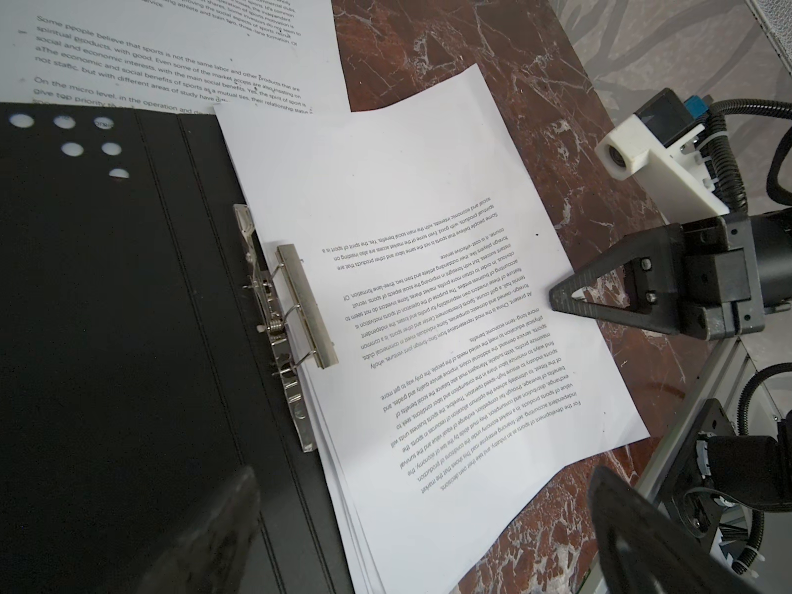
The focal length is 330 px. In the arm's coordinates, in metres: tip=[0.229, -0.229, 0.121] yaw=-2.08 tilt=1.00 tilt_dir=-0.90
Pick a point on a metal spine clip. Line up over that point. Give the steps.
Metal spine clip: at (273, 326)
Going straight down, the gripper lands at: (315, 474)
Offset right in the picture ≈ -0.035 m
Offset up in the picture ≈ 0.070 m
Picture right, in the arm's axes = (cos(yaw), sin(yaw)) = (cos(-2.08), sin(-2.08)) = (-0.487, -0.873)
Picture up, in the arm's axes = (-sin(yaw), cos(yaw)) = (0.873, -0.487)
Move = offset right × picture right + offset up × picture up = -0.035 × (-0.487, -0.873) + 0.070 × (0.873, -0.487) = (0.078, -0.004) m
Goal = tip + move = (0.229, -0.229) + (0.078, -0.004) = (0.307, -0.233) m
Distance to move = √(0.078² + (-0.004)²) = 0.078 m
Lined up already (within 0.02 m)? 0.078 ≥ 0.02, so no
